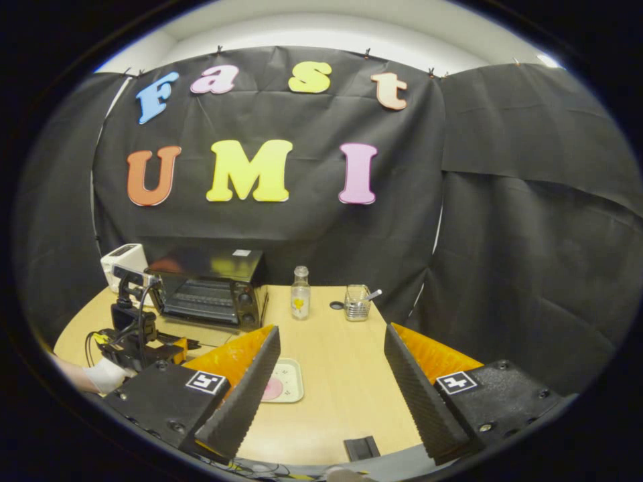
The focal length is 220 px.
So how far away from us is pixel 232,156 in this picture (m)? No need to be exact.
0.82 meters
So how far away from us is the tray at 292,388 in this picture (m)? No need to be exact.
0.37 meters
So how far away from us is the oven at 211,288 in this picture (m)? No need to be exact.
0.66 meters
So how far away from us is pixel 173,120 in this picture (m)? No need to be exact.
0.65 meters
So how far away from us is pixel 323,171 in this picture (m)? No need to be exact.
0.89 meters
So how far away from us is pixel 399,103 in this picture (m)? No need to be exact.
0.88 meters
dist the tray at 292,388 to the oven at 211,288 (m)? No need to be exact.
0.47 meters
